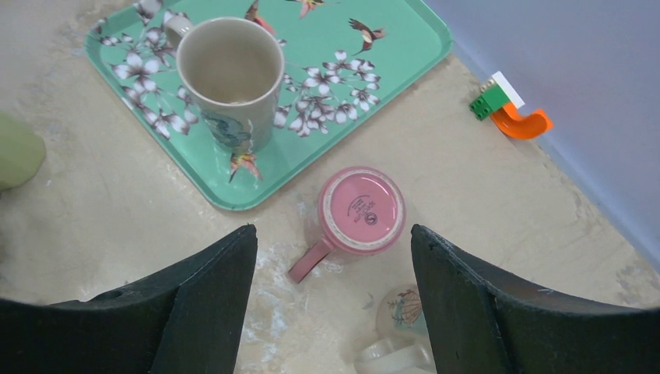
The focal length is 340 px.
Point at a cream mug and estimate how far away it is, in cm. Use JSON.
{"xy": [229, 56], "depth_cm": 34.1}
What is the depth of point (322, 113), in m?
0.461
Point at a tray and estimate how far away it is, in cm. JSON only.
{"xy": [328, 104], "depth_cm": 46.6}
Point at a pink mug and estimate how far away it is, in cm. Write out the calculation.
Location: (360, 206)
Edges: (326, 182), (353, 257)
Size in pixels = √((353 - 326)² + (257 - 182)²) = 80 px
Physical size ≈ 7.4 cm
Distance = focal length × physical size / size in pixels = 340 × 7.4 / 80 = 31.4 cm
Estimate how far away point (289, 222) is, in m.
0.414
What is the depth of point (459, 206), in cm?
46.7
